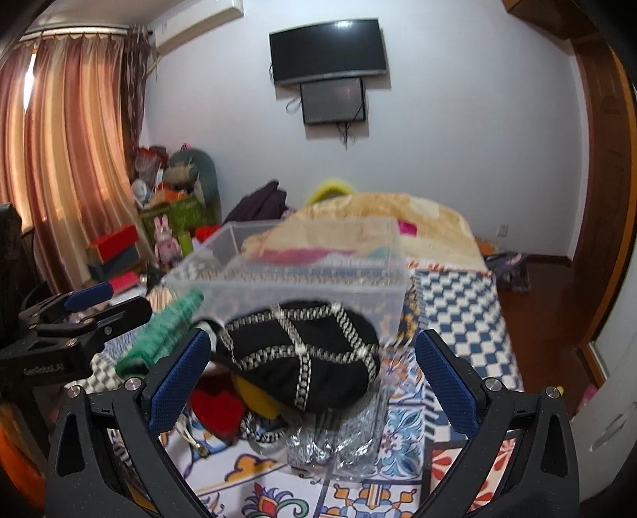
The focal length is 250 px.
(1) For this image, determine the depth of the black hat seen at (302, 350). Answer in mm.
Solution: 151 millimetres
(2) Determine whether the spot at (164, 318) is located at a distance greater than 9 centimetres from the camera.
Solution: yes
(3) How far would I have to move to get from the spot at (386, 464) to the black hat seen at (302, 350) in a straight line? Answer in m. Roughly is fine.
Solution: 0.11 metres
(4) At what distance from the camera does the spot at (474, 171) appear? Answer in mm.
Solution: 1290 millimetres
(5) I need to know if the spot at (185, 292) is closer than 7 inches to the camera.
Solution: no
